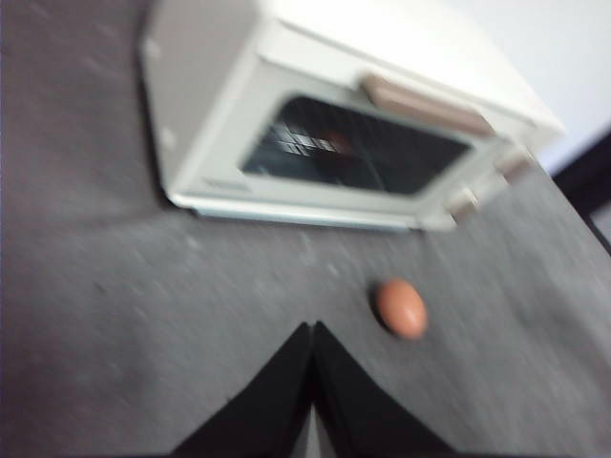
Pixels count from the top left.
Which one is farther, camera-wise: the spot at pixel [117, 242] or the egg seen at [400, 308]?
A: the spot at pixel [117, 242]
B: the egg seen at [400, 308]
B
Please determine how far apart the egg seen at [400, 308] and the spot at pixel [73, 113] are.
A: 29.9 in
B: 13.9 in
B
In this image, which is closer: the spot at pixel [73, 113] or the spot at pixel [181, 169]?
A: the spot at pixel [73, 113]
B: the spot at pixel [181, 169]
B
